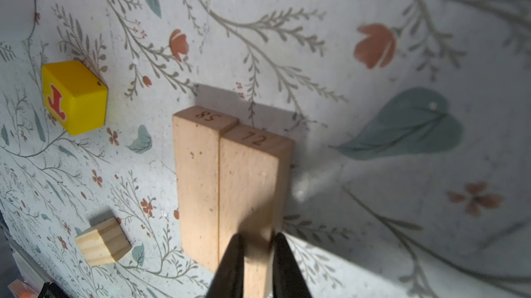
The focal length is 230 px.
If the yellow block @ <75, 94> were removed, would the number of items to the left of the gripper, from the camera's view, go down?
yes
If you were aiming the camera, would you swing it right or left to put the yellow block @ <75, 94> dead centre?
left
